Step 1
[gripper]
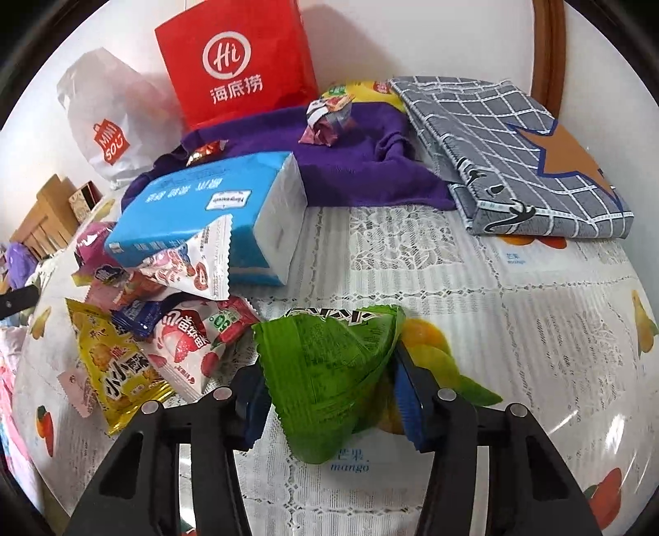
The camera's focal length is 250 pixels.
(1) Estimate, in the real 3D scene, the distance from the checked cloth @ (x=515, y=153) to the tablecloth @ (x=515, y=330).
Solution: That's roughly 21.3 cm.
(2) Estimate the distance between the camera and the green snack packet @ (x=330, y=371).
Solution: It's roughly 7.3 cm from the lens.
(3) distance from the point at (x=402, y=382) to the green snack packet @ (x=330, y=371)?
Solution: approx 3.4 cm
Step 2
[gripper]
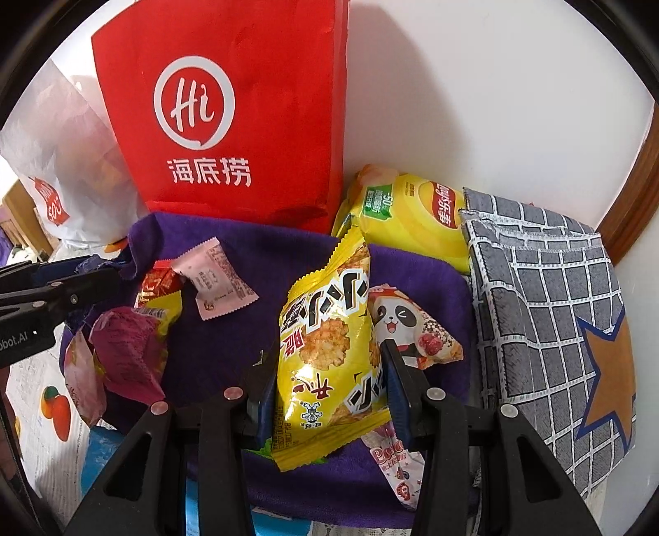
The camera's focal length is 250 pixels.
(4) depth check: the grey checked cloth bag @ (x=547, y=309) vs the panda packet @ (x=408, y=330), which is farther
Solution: Farther: the grey checked cloth bag
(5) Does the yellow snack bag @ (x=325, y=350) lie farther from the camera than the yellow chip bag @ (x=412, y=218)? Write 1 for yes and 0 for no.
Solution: 0
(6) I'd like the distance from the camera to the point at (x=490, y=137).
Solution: 21.8 cm.
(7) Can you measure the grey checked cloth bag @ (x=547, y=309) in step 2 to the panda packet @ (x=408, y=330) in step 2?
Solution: I'd say 17.4 cm.
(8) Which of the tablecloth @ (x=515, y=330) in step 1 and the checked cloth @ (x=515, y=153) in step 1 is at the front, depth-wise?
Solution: The tablecloth is closer.
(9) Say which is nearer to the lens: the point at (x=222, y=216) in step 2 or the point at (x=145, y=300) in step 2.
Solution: Pretty sure it's the point at (x=145, y=300) in step 2.
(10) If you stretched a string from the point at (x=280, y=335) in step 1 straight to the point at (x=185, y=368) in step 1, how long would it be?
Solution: Approximately 8.9 cm.
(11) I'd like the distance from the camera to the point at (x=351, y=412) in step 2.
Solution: The point at (x=351, y=412) in step 2 sits about 8.3 cm away.
